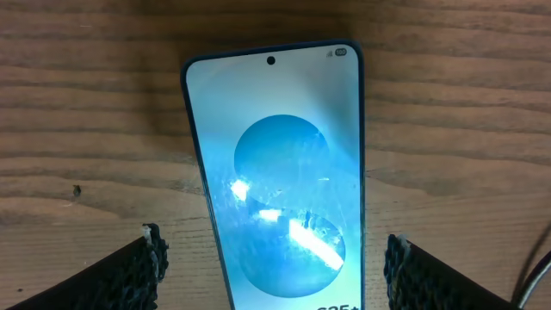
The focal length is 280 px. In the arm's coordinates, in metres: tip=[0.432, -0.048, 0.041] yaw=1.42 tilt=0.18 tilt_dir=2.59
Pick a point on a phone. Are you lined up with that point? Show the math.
Phone: at (274, 164)
Spot straight below the gripper: (269, 202)
Offset right in the image ~ 0.002 m
Offset up in the image ~ 0.020 m
Image right, in the arm's axes = (cos(yaw), sin(yaw)) = (cos(1.42), sin(1.42)) = (0.150, 0.989)
Image up, in the arm's axes = (-sin(yaw), cos(yaw)) = (-0.989, 0.150)
Move = offset right * image right + offset up * image up = 0.002 * (0.150, 0.989) + 0.020 * (-0.989, 0.150) = (-0.019, 0.005) m
Goal = tip + move = (0.432, -0.048) + (-0.019, 0.005) = (0.413, -0.043) m
Distance to move = sqrt((-0.019)**2 + 0.005**2) = 0.01965 m
Lined up (within 0.02 m)? 0.01965 < 0.02, so yes
